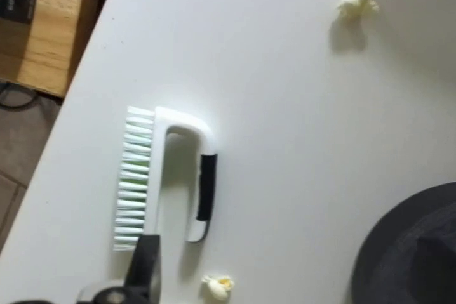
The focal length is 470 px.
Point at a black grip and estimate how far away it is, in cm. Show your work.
Position in the image: (208, 159)
Edges: (204, 221), (209, 155)
Apparent size = sqrt((209 - 204)^2 + (221 - 155)^2) = 66 px
Physical size ≈ 4.7 cm
Depth = focal length * physical size / apparent size = 470 * 4.7 / 66 = 33.5 cm
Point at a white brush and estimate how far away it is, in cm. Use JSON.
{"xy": [149, 124], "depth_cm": 31.3}
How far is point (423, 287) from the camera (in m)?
0.152
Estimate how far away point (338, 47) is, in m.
0.307
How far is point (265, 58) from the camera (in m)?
0.317
